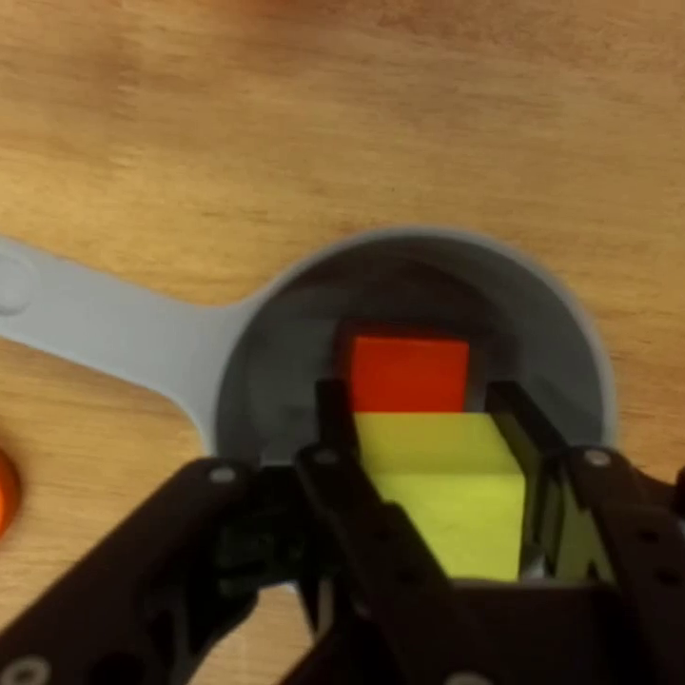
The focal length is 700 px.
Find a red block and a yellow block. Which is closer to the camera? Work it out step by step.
Red block: at (409, 373), depth ≈ 17.0 cm
Yellow block: at (468, 518), depth ≈ 13.8 cm
Comparison: 13.8 < 17.0
Answer: yellow block
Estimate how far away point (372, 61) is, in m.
0.189
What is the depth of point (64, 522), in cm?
20.4
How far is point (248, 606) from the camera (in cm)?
12.2
